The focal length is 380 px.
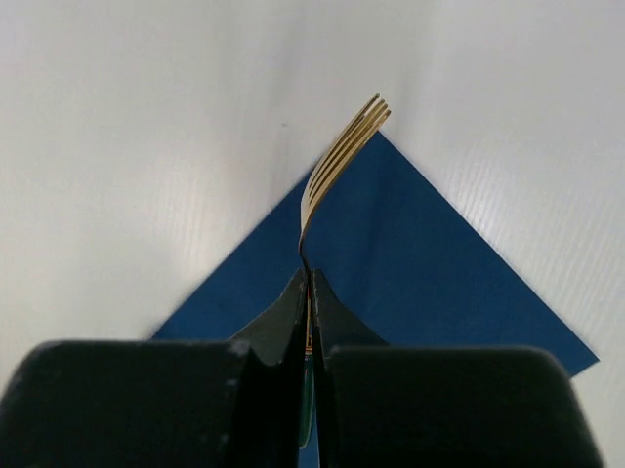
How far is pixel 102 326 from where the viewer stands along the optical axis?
242mm

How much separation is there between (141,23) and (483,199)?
20.5cm

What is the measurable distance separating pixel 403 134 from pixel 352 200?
0.044 meters

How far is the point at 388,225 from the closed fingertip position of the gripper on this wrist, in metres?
0.082

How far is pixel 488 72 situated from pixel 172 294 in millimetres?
216

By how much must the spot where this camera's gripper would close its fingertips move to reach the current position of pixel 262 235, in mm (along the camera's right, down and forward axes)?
(-27, -17, 71)

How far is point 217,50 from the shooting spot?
19.8cm

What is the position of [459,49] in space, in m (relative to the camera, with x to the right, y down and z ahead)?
(0.073, -0.093, 0.191)

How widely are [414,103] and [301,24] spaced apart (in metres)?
0.070

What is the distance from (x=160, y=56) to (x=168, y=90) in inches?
0.70

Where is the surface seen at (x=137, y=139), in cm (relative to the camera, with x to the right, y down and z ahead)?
(-9.8, -5.2, 21.0)

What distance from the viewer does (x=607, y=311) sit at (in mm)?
221

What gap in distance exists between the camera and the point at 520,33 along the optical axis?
0.616 feet

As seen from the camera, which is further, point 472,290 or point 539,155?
point 472,290

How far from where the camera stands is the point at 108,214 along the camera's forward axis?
0.728 feet

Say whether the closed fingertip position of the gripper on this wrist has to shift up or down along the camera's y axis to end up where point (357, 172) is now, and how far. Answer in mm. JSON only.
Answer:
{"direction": "up", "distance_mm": 51}

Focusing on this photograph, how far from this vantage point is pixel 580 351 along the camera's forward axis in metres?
0.229

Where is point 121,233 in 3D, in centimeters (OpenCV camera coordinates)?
(-11.4, 0.0, 22.4)

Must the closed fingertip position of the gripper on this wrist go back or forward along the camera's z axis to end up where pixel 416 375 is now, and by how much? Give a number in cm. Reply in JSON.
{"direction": "back", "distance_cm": 11.7}

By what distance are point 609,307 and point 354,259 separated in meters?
0.152

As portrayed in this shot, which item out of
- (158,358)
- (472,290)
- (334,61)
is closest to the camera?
(158,358)

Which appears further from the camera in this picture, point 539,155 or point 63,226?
point 63,226

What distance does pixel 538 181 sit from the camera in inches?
8.05

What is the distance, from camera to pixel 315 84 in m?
0.198

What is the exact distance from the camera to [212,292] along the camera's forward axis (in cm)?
23.1

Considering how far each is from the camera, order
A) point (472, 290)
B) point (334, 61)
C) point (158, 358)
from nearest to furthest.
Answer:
point (158, 358) < point (334, 61) < point (472, 290)
